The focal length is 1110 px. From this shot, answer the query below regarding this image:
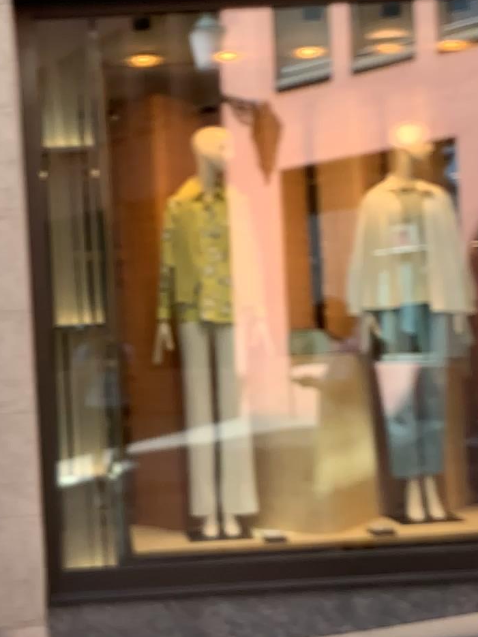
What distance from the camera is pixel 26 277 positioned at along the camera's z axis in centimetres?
458

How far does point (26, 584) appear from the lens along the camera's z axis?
460 cm

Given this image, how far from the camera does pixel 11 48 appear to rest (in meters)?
4.59

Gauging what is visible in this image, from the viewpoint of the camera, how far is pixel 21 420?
457cm

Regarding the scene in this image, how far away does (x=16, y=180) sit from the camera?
15.0ft

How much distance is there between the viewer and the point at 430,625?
16.1 ft
